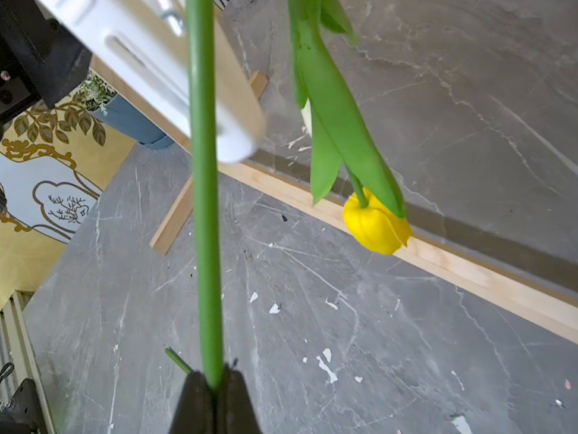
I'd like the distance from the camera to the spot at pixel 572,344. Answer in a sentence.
Looking through the camera, the spot at pixel 572,344 is about 30.1cm away.
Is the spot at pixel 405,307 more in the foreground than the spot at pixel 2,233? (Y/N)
Y
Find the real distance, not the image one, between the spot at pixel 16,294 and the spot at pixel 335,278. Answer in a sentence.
A string stretched from the spot at pixel 16,294 to the spot at pixel 335,278 would measure 63.6cm.
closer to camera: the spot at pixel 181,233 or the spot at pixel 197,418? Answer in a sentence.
Of the two, the spot at pixel 181,233 and the spot at pixel 197,418, the one nearest the camera is the spot at pixel 197,418.
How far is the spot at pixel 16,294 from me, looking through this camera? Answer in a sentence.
The distance from the camera to the spot at pixel 16,294 is 69.3cm.
